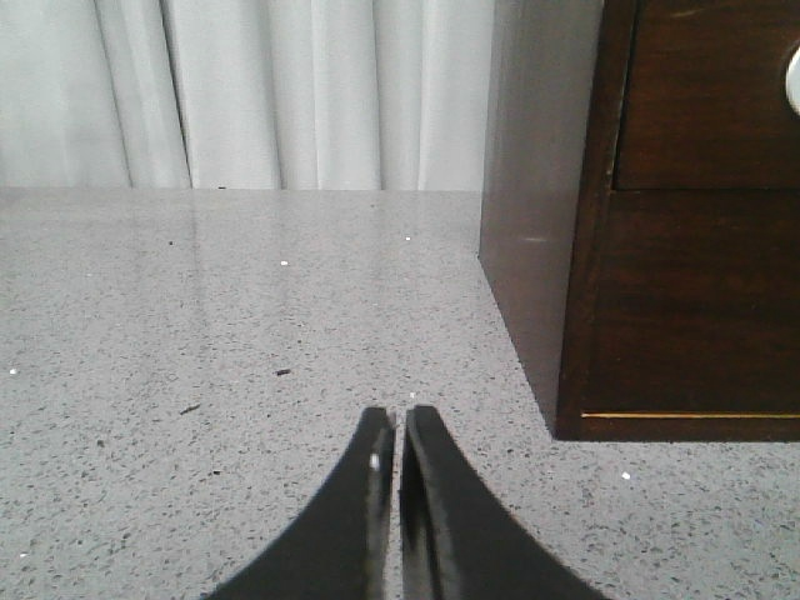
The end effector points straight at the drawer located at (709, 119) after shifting 11.7cm to the right and 4.5cm up.
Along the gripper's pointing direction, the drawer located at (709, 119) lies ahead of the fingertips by 13.8cm.
